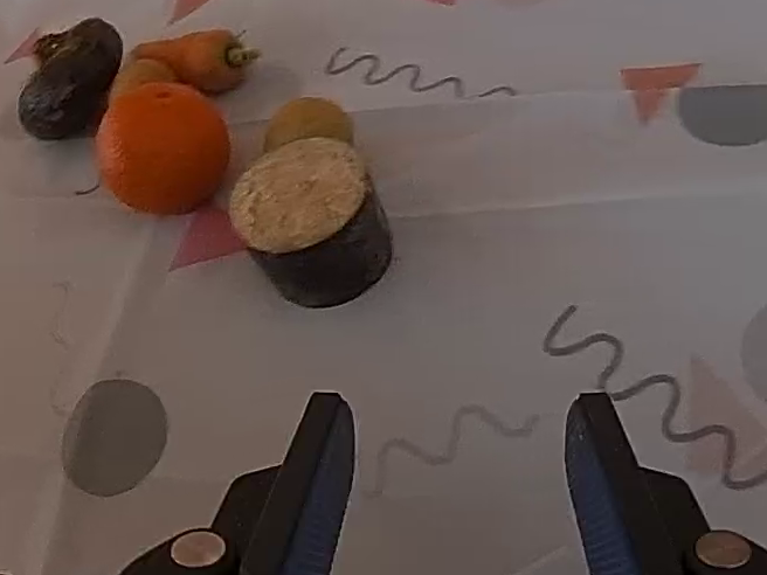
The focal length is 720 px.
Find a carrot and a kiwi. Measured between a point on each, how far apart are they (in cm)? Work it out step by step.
Carrot: at (200, 61), depth: about 22.2 cm
Kiwi: at (308, 122), depth: about 18.6 cm
Difference in the image plane: about 5.2 cm
Depth difference = 22.2 - 18.6 = 3.6 cm
Distance = sqrt(difference in the image plane^2 + depth difference^2) = sqrt(5.2^2 + 3.6^2) = 6.3 cm
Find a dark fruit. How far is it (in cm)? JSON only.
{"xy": [71, 81], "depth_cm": 20.6}
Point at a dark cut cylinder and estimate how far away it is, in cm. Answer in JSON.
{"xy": [311, 224], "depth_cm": 16.0}
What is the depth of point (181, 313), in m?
0.178
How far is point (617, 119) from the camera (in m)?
0.200
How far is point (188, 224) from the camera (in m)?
0.197
